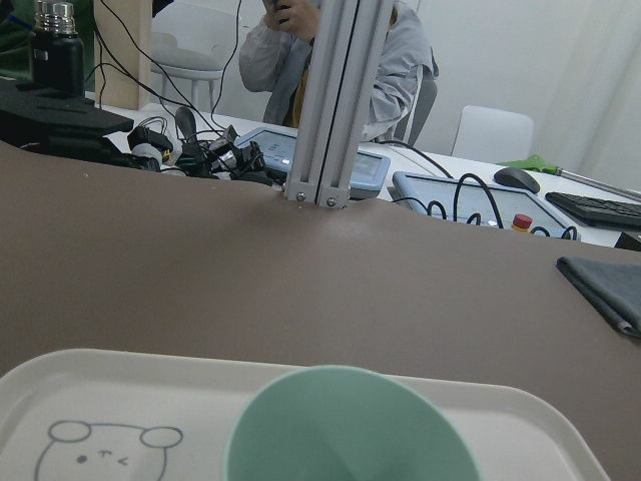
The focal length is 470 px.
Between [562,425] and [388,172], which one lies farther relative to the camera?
[388,172]

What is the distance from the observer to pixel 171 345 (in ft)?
0.915

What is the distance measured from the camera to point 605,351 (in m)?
0.364

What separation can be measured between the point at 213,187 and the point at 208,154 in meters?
0.267

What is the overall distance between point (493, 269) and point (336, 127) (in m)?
0.208

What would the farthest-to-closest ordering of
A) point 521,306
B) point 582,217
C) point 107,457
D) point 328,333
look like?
point 582,217
point 521,306
point 328,333
point 107,457

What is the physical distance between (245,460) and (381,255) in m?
0.300

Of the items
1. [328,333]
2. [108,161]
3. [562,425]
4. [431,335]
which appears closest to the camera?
[562,425]

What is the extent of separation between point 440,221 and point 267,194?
7.81 inches

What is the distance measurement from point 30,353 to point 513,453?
269mm

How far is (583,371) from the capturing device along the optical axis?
336 mm

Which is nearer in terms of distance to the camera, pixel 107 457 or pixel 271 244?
pixel 107 457

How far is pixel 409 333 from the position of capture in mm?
335

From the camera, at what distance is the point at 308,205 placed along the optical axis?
19.51 inches

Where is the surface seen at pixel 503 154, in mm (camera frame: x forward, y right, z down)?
(1896, 742, -360)

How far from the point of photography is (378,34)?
0.422 m

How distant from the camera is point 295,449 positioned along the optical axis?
17.5cm

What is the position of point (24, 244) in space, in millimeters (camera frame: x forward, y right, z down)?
(340, -217, 1)

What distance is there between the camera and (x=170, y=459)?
0.213 m

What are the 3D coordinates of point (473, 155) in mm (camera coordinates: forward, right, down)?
(1895, 619, -356)

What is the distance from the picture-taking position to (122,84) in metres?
1.023

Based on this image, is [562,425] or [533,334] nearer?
[562,425]

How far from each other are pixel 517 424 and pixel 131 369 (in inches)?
8.74
